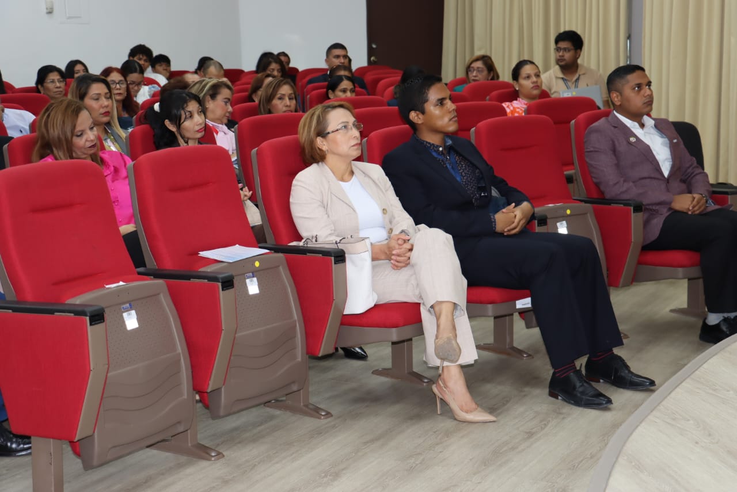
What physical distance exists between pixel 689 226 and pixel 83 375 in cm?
266

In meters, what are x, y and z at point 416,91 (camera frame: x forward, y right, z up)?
(3.53, 0.19, 0.62)

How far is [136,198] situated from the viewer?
9.40 feet

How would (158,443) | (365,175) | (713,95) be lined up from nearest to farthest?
(158,443) < (365,175) < (713,95)

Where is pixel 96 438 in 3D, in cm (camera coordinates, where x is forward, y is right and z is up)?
(240, -75, -53)

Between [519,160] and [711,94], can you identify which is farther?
[711,94]

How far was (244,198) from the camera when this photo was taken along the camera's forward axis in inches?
144

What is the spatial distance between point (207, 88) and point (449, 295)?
2259 mm

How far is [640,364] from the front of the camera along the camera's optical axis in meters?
3.63

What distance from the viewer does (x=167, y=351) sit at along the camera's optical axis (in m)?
2.59

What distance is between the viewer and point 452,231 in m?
3.42

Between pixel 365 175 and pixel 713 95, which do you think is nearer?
pixel 365 175

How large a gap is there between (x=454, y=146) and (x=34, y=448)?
197 centimetres

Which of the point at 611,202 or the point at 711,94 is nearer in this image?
the point at 611,202

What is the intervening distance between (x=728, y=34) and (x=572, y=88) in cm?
141

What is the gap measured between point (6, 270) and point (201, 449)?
843 mm

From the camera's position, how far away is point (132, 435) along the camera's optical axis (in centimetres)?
249

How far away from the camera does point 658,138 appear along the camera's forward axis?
4.27 m

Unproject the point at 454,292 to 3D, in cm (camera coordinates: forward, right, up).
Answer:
(304, 30, -16)

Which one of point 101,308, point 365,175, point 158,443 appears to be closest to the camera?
point 101,308

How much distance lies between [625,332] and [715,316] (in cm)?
42

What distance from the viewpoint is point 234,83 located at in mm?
9219

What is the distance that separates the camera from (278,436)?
3.00 meters
